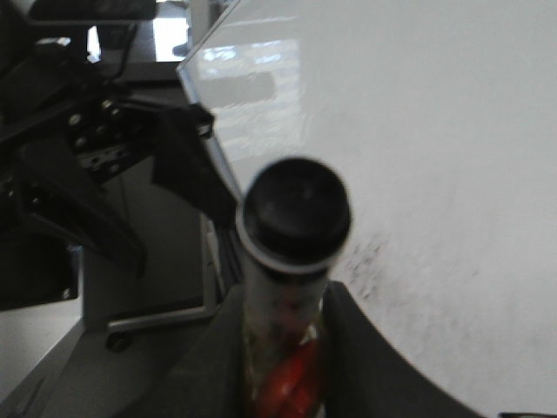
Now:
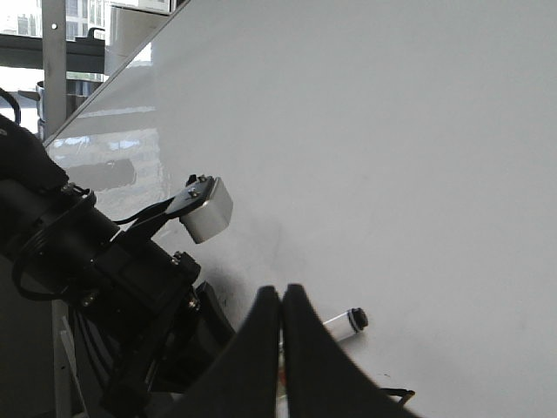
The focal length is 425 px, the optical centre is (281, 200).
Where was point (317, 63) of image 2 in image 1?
out of view
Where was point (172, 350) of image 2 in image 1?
moved
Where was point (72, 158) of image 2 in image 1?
[216, 72]
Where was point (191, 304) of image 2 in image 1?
moved
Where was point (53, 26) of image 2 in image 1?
out of view
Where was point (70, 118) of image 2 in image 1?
[214, 29]
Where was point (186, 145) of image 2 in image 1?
[332, 59]
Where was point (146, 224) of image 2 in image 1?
moved
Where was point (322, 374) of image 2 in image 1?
on the gripper
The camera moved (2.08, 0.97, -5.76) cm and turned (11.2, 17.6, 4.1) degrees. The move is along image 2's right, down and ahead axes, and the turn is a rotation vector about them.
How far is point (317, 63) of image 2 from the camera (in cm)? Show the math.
Same point in image 1: out of view, so can't triangulate
Estimated depth ≈ 46.3 cm
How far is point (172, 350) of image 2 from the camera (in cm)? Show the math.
Same point in image 1: it moved, so can't triangulate
Estimated depth ≈ 26.9 cm
